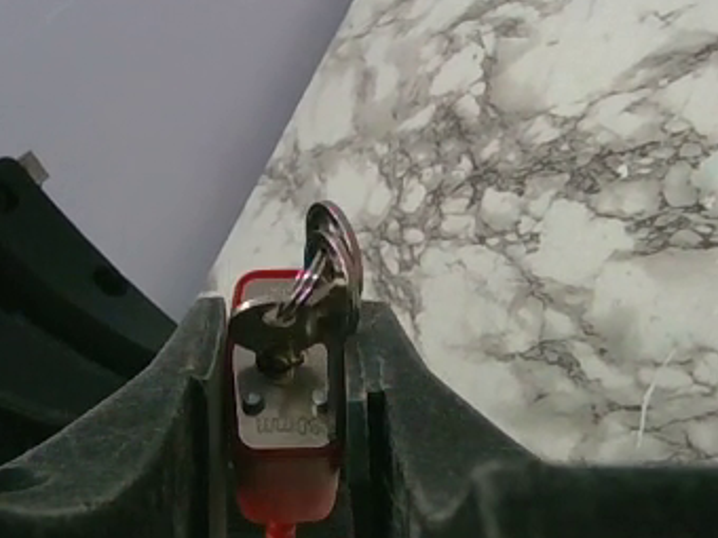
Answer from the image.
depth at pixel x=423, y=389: 0.100 meters
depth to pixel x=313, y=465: 0.078 meters
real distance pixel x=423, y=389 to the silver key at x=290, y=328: 0.031 meters
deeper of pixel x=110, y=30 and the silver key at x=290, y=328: pixel x=110, y=30
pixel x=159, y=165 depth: 0.782 meters
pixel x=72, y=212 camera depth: 0.758 meters
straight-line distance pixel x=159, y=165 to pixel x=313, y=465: 0.738 meters
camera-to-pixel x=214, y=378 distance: 0.103 meters
